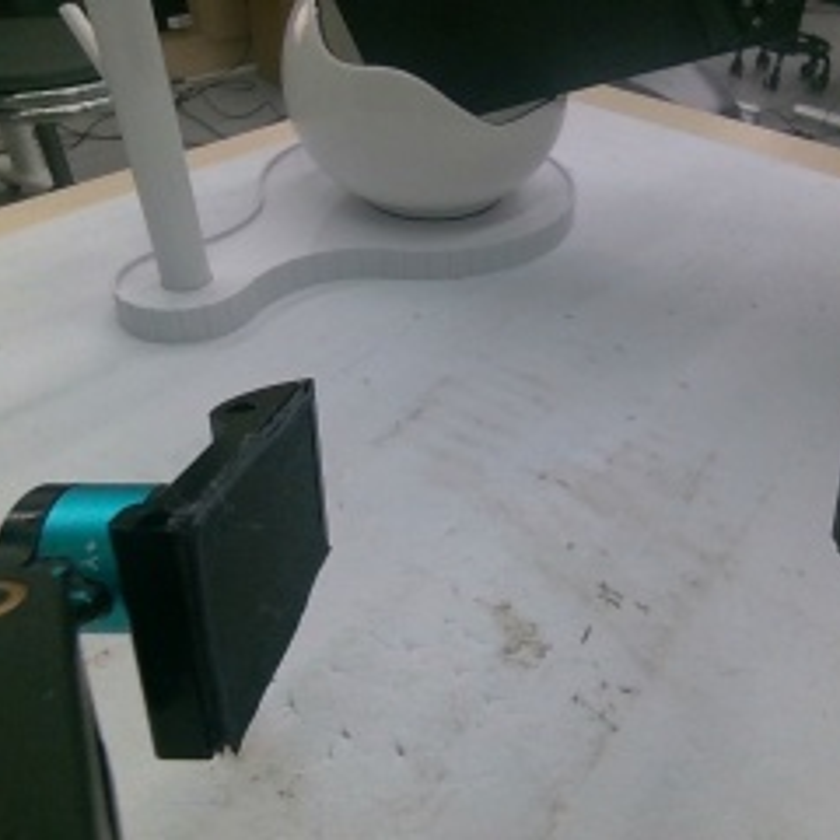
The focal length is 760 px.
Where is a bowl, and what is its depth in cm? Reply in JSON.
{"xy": [421, 148], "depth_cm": 33.2}
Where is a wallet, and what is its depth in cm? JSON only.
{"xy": [544, 43], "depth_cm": 31.3}
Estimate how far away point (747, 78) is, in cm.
303.7
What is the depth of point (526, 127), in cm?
33.7
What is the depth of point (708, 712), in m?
0.196
